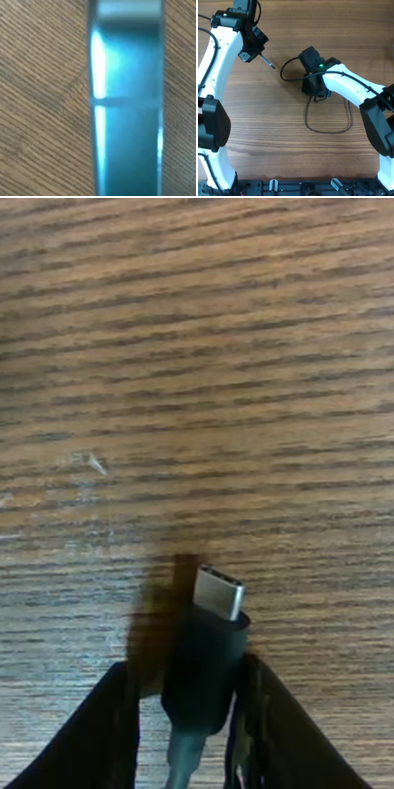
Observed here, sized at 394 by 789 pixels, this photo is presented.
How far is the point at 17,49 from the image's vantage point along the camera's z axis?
21.9 centimetres

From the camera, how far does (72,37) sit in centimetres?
22.1

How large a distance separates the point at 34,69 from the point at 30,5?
0.033 meters

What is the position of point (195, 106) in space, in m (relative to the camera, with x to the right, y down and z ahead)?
(0.057, 0.005, 0.240)

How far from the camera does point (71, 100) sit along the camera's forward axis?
0.752 feet

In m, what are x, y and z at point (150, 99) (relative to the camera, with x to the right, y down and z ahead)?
(0.007, 0.000, 0.057)

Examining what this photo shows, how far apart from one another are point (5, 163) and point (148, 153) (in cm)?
18.5

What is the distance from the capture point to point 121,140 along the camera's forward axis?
0.059 m

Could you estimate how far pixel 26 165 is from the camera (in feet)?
0.771

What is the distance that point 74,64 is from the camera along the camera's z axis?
22.5cm

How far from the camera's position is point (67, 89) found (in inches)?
8.95

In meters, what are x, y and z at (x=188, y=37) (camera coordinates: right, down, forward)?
(0.051, -0.033, 0.229)

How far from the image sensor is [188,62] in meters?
0.232

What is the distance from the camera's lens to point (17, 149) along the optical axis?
23.2cm

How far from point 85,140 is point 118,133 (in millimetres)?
179
